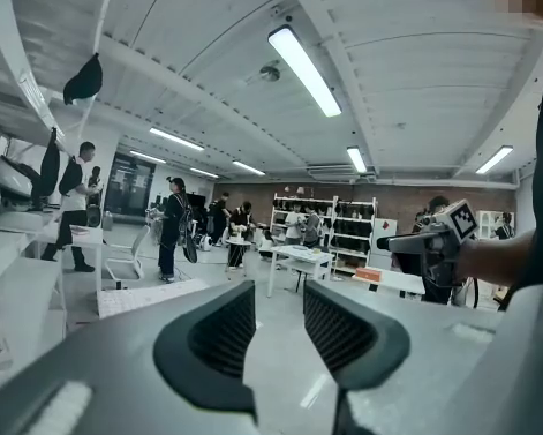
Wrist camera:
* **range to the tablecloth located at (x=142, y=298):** 2.7 feet
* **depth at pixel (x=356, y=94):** 5.1 feet
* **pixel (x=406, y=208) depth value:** 10.7 feet
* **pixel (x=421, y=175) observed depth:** 10.3 feet
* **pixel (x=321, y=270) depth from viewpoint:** 7.7 feet
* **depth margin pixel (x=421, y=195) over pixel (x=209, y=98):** 3.3 feet
